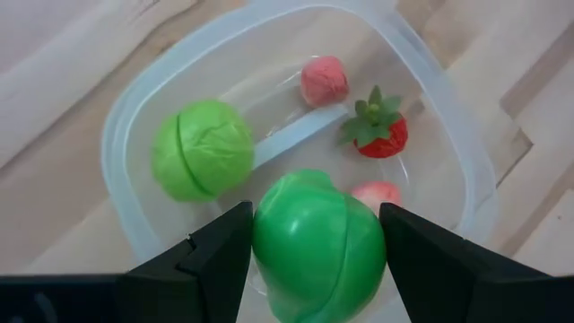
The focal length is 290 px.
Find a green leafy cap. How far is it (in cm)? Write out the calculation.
Pixel: (365, 128)
Edges: (358, 146), (386, 97)
Size in pixels = sqrt((386 - 358)^2 + (146 - 97)^2) = 56 px
Real size ≈ 3.2 cm
Distance from the camera = focal length * real size / size in pixels = 290 * 3.2 / 56 = 16.6 cm
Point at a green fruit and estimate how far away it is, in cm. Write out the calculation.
Pixel: (317, 231)
Edges: (253, 246), (384, 244)
Size in pixels = sqrt((384 - 253)^2 + (246 - 244)^2) = 131 px
Real size ≈ 4.1 cm
Distance from the camera = focal length * real size / size in pixels = 290 * 4.1 / 131 = 9.1 cm
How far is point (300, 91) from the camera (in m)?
0.183
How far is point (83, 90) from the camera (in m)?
0.165
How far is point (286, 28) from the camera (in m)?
0.184
